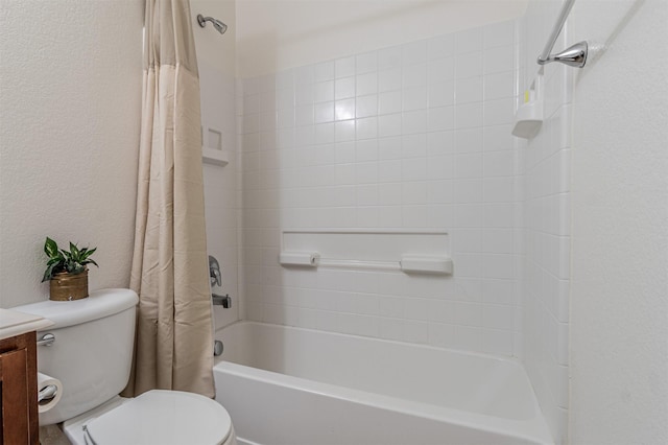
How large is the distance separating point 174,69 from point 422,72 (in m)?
1.13

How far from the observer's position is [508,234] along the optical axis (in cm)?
151

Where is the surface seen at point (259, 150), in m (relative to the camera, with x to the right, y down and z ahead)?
(-0.46, -0.44, 2.04)

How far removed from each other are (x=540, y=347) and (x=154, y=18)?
1.97 metres

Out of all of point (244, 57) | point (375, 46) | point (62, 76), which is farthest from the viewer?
point (244, 57)

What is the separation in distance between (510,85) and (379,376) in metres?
1.52

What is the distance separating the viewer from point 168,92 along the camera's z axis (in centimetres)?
139

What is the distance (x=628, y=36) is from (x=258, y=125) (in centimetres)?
178

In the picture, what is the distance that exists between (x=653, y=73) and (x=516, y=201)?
1054 mm

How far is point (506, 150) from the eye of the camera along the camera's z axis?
4.94 feet

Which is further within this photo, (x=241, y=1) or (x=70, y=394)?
(x=241, y=1)

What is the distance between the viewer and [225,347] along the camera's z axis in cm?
187

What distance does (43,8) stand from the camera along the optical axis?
1153mm

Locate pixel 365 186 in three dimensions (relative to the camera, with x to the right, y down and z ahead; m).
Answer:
(0.17, -0.19, 1.77)

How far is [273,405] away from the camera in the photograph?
1.26 m

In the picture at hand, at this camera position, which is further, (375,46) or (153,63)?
(375,46)

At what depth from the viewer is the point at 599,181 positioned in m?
0.70

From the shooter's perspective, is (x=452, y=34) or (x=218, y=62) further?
(x=218, y=62)

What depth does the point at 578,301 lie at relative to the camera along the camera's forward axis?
2.68 feet

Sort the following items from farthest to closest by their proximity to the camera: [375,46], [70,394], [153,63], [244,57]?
[244,57], [375,46], [153,63], [70,394]

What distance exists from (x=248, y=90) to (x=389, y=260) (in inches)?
52.9

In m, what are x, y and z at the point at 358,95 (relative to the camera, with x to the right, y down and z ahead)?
(0.13, -0.68, 1.78)

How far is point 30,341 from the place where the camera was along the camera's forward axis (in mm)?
667
